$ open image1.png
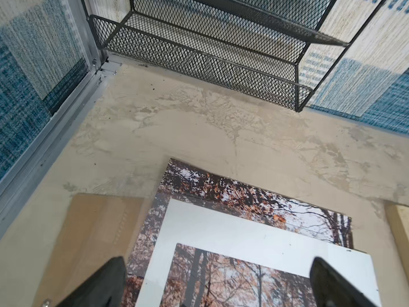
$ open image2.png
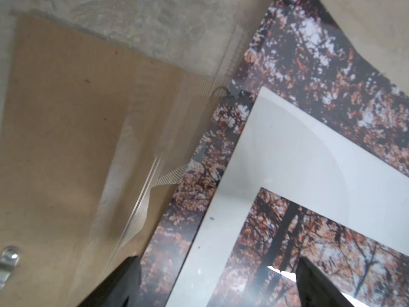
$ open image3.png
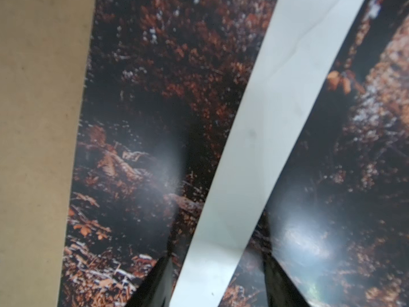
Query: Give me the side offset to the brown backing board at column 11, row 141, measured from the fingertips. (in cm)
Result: left: 9.0 centimetres
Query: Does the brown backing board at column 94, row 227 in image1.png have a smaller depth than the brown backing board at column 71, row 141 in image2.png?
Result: no
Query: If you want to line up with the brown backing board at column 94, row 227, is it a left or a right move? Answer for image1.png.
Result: left
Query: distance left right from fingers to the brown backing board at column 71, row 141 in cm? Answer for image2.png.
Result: left: 7.3 centimetres
